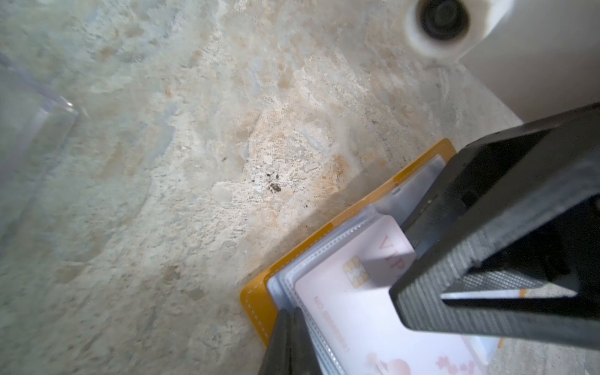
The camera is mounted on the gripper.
<question>Range to the whitish credit card at 357,311?</question>
<answer>About 90 millimetres.</answer>
<question>Check if the spot at pixel 406,128 is closer to camera than the spot at pixel 109,184.</question>
<answer>No.</answer>
<question>Please tell me the depth of the spot at pixel 102,235 as seen from the camera.</question>
<answer>About 86 millimetres.</answer>
<question>which is nearer, the spot at pixel 61,53 or the spot at pixel 498,331</question>
<answer>The spot at pixel 498,331.</answer>
<question>So how far away from us is the spot at pixel 117,363 in this picture?</question>
<answer>About 79 millimetres.</answer>
